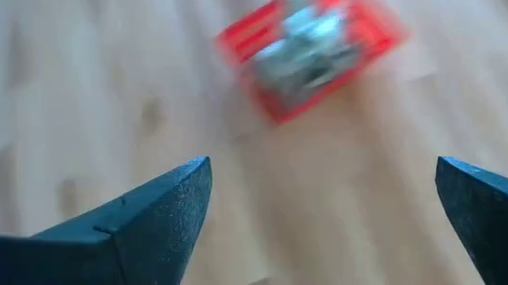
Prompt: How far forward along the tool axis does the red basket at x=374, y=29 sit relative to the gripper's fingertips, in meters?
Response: approx. 0.232 m

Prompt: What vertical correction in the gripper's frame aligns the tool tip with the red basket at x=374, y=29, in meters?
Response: up by 0.027 m

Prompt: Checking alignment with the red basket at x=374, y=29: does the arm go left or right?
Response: right

